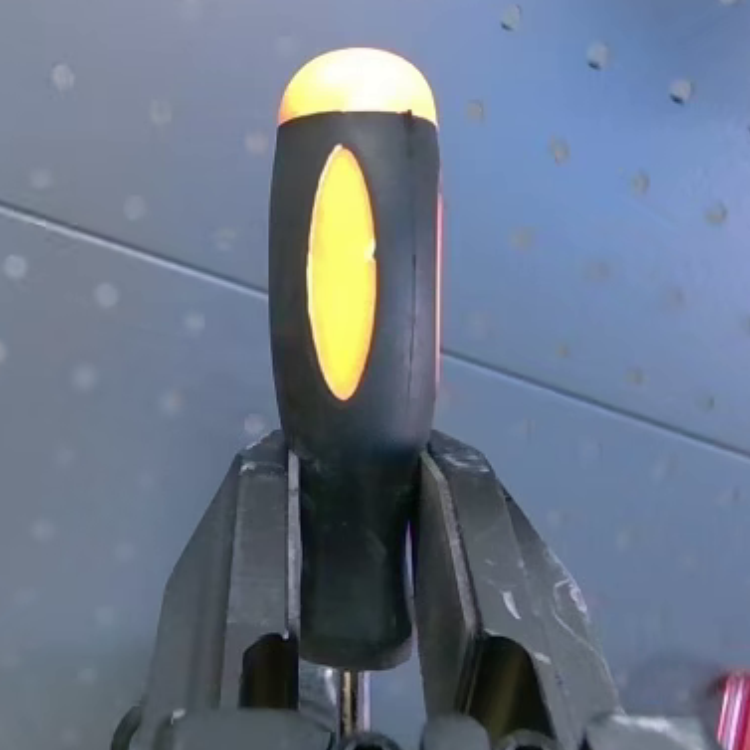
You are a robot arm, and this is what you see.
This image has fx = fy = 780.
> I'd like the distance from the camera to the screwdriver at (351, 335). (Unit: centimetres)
11 cm, roughly.
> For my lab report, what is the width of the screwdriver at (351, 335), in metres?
Probably around 0.02 m.
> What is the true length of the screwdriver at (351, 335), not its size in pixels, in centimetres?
Approximately 9 cm.
